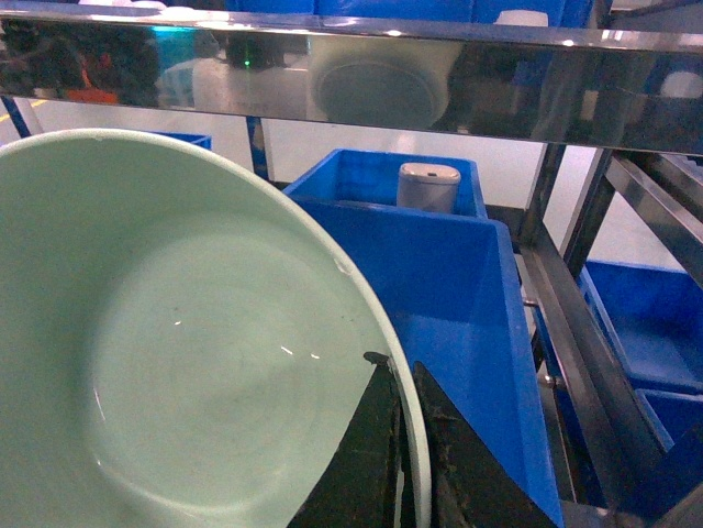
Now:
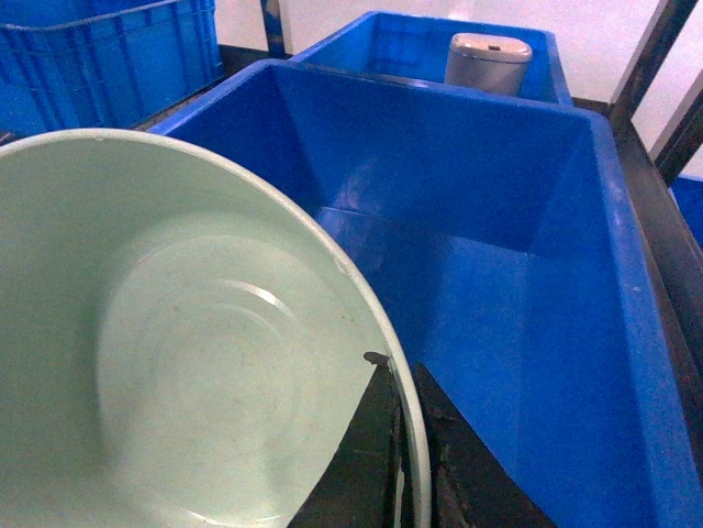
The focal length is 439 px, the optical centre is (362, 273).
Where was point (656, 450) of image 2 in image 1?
[524, 405]
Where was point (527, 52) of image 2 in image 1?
[457, 176]
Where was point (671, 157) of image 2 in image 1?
[577, 247]
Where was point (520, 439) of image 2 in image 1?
hidden
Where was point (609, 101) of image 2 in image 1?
[525, 207]
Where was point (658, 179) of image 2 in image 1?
[563, 264]
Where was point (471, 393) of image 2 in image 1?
hidden
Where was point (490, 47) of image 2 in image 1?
[429, 174]
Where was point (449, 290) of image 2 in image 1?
[413, 354]
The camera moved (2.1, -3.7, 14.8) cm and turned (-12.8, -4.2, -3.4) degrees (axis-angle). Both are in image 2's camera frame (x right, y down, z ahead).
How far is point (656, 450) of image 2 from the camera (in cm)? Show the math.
In image 1: (524, 405)
Lens distortion: small
Without the rotation = (524, 405) rotated by (12.8, 4.2, 3.4) degrees = (549, 316)
Parallax in y = 316 - 450 = -134 px
Pixels from centre = 316 - 273 = 43 px
Depth = (focal length * move down - pixels from centre * move ahead) / parallax = (439 * (-3.7) - 43 * 14.8) / (-134) = (-1624.3 - 636.4) / (-134) = -2260.7 / (-134) = 16.9 cm
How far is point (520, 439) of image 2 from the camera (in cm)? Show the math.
In image 1: hidden, so can't triangulate
Depth by eye ≈ 34.4 cm
